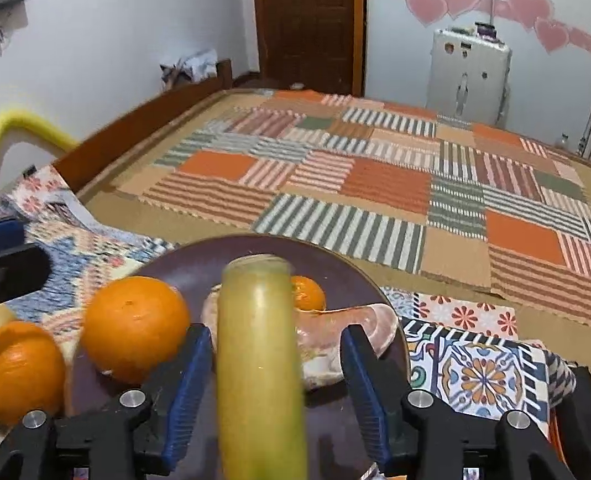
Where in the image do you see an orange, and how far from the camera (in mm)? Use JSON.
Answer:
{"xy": [137, 327], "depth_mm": 151}

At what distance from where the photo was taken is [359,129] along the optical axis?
0.926 metres

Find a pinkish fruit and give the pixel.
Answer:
(372, 327)

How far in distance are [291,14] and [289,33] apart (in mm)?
166

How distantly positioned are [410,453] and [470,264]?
1.728 feet

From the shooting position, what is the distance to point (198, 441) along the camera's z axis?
0.489 feet

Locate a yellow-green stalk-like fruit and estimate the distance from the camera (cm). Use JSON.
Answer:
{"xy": [261, 382], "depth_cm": 9.9}

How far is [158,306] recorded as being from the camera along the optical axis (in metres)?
0.162

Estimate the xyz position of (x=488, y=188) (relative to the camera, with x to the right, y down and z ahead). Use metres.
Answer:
(0.449, -0.122, 0.698)

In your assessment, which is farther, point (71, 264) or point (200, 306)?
point (71, 264)

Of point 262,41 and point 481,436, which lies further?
point 262,41

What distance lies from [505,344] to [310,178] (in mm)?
565

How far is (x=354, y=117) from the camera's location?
994mm

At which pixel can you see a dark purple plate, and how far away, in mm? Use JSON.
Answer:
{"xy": [339, 283], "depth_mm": 219}

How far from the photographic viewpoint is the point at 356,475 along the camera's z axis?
122 millimetres

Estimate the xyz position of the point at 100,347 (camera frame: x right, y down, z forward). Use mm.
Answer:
(-99, 55, 149)

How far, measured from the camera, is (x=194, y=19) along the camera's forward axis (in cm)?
178.4

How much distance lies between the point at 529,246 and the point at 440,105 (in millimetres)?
1138

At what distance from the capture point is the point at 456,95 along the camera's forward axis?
1.368m

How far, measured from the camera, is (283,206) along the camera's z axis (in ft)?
2.111

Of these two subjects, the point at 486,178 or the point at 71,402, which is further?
the point at 486,178
